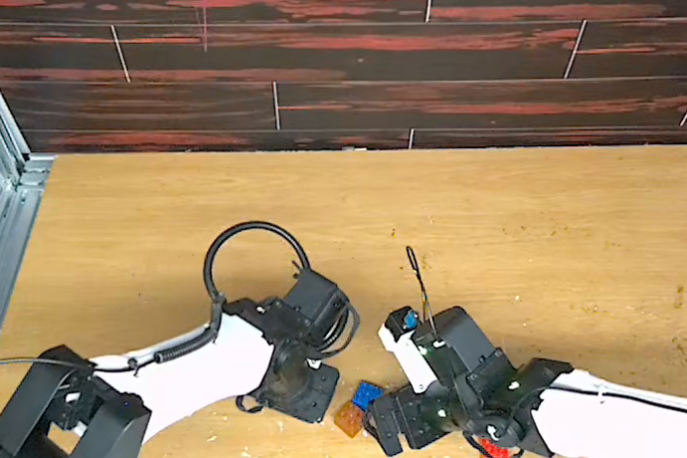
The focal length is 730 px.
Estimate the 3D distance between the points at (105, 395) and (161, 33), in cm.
67.9
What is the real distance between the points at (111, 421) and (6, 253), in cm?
75.4
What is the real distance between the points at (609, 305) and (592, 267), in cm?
7.3
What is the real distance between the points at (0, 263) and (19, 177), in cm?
17.8
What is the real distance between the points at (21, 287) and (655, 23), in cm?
99.9
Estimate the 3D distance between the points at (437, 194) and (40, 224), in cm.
63.7
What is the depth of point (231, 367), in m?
0.662
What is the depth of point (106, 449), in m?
0.474
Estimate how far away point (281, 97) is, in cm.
116.0
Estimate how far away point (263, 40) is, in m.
1.064
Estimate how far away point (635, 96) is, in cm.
116.8
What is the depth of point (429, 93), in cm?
115.4
